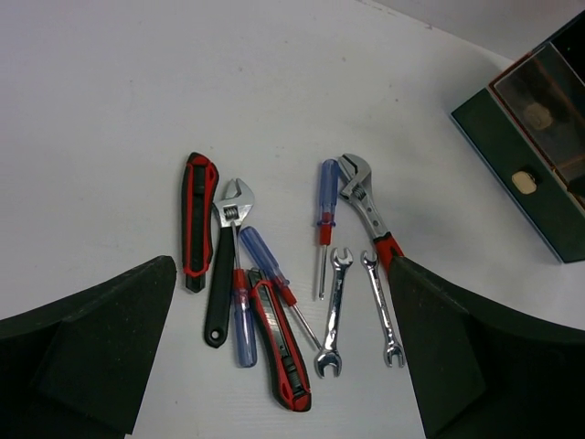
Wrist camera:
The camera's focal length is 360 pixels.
distance from camera to the spot at x=277, y=193 in millimeters?
Answer: Approx. 446 mm.
distance from camera to the spot at x=172, y=133 in millimeters?
Answer: Approx. 420 mm.
distance from camera to the spot at x=505, y=250 in millimeters?
Answer: Approx. 562 mm.
distance from camera to the spot at x=164, y=182 in millimeters?
Answer: Approx. 398 mm.
